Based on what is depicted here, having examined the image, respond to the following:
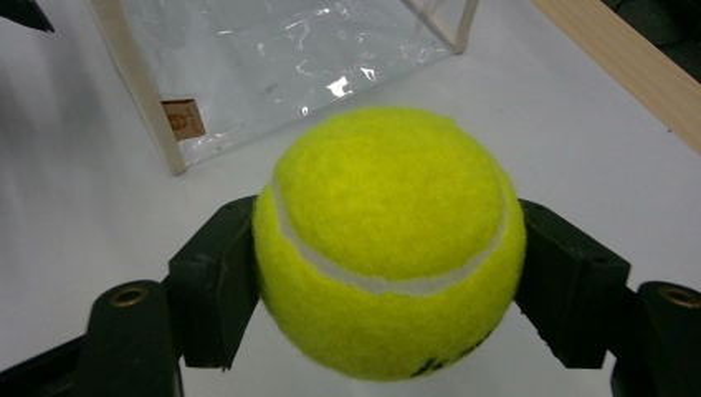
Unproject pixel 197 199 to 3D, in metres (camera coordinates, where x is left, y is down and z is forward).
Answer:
(0.100, 0.001, 0.236)

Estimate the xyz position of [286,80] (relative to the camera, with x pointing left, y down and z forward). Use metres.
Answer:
(0.049, -0.092, 0.281)

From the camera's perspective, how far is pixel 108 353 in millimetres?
52

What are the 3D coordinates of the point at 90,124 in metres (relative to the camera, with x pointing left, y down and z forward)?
(0.186, -0.052, 0.256)

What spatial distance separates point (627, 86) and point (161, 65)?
401 millimetres

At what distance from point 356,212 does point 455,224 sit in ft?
0.06

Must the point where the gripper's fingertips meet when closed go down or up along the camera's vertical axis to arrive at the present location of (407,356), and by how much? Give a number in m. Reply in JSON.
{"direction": "down", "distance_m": 0.023}

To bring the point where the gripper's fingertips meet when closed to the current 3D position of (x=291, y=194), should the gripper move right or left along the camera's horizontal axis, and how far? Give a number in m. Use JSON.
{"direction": "left", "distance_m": 0.021}

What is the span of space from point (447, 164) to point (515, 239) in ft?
0.07

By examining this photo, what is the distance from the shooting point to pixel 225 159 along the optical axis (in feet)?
0.82

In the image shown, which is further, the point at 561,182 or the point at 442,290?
the point at 561,182

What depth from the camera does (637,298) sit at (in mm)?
65

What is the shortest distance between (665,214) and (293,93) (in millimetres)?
279

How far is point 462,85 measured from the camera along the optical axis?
0.944 ft

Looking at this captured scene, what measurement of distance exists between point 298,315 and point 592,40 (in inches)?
16.04

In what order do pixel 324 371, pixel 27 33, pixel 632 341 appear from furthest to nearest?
pixel 27 33, pixel 324 371, pixel 632 341

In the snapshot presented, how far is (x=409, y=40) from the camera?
1.010 feet

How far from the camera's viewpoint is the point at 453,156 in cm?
7.7

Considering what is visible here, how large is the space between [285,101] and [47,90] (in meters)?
0.18

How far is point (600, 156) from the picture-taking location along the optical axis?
265 mm

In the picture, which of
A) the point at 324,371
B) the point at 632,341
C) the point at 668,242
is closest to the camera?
the point at 632,341

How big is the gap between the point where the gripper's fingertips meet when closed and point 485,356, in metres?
0.14

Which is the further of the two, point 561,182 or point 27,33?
point 27,33

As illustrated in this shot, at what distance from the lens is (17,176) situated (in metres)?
0.24

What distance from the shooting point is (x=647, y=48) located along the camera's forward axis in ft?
1.13

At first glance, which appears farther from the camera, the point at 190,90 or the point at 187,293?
the point at 190,90

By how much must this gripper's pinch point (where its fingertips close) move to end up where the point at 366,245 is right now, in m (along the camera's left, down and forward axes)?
(0.006, 0.002, -0.045)
